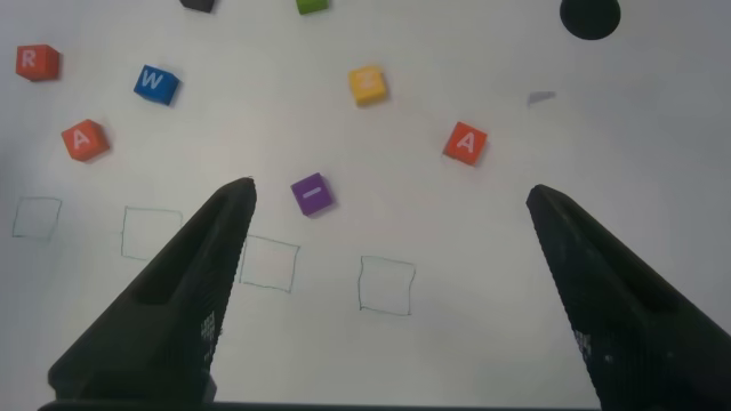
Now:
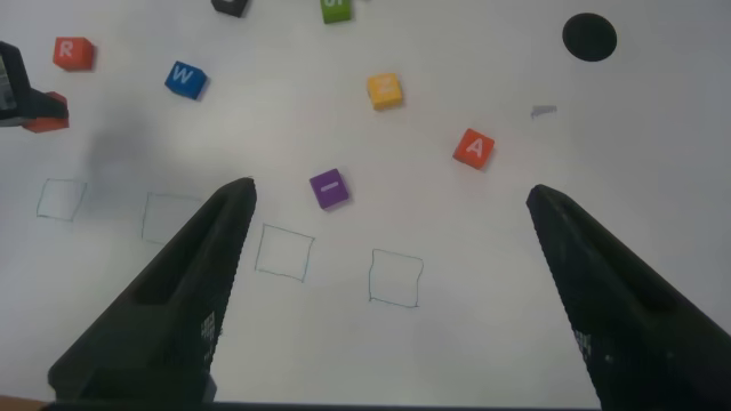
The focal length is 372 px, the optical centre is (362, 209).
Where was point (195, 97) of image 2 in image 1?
[168, 103]
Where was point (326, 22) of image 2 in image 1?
[301, 13]
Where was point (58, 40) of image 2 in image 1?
[20, 49]
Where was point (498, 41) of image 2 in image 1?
[488, 23]
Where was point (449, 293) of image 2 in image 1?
[443, 299]
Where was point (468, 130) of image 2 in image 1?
[459, 124]
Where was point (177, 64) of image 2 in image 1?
[146, 69]
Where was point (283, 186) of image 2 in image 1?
[265, 193]
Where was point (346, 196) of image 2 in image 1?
[331, 202]
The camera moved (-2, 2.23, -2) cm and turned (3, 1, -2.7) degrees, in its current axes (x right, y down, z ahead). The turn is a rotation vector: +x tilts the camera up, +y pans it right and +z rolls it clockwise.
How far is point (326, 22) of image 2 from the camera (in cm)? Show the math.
Match in image 1: (301, 13)
Lens distortion: small
Corrected for the turn = (301, 13) rotated by (-3, -1, 2.7) degrees = (305, 34)
Disparity in x = 305 - 326 = -21 px
Pixels from centre = 305 - 362 = -57 px
Depth = (focal length · move right - pixels from centre · move ahead) / disparity = (372 · (-2) - (-57) · (-2)) / (-21) = (-744 - 114) / (-21) = -858 / (-21) = 40.9 cm
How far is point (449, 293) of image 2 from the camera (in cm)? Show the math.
Match in image 1: (443, 299)
Lens distortion: small
Corrected for the turn = (443, 299) rotated by (-3, -1, 2.7) degrees = (433, 323)
Disparity in y = 323 - 293 = 30 px
Pixels from centre = 323 - 209 = 114 px
Depth = (focal length · move down - pixels from centre · move ahead) / disparity = (372 · 2.23 - 114 · (-2)) / 30 = (829.56 - (-228)) / 30 = 1057.56 / 30 = 35.3 cm
